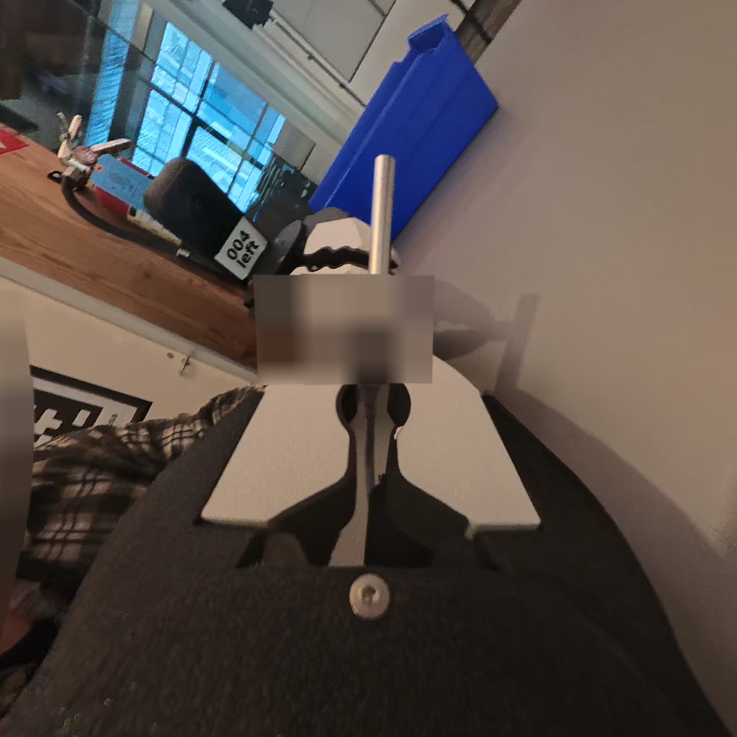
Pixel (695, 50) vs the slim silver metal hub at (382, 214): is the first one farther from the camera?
yes
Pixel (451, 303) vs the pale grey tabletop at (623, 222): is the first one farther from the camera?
yes
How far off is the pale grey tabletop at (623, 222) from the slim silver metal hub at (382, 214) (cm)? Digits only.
15.0
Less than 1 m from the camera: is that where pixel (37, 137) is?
no
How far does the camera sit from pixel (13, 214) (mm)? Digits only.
629
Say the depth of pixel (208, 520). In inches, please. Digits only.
2.5
